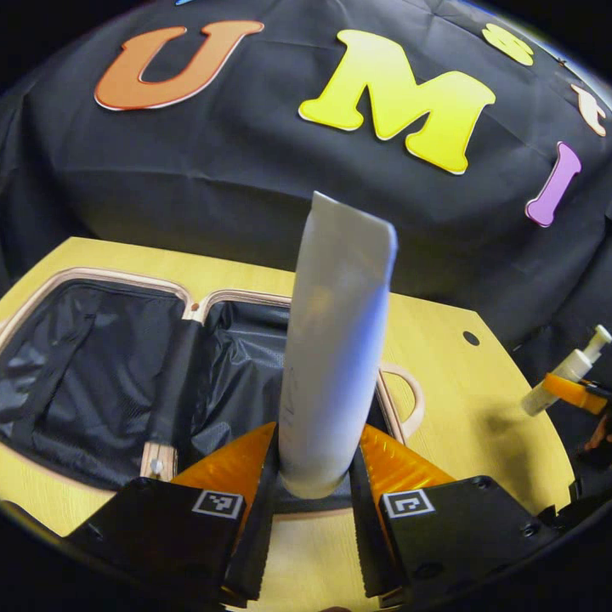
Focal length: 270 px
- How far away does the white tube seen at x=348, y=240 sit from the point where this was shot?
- 6.6 cm
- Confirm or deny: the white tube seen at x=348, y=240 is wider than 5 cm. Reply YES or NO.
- NO
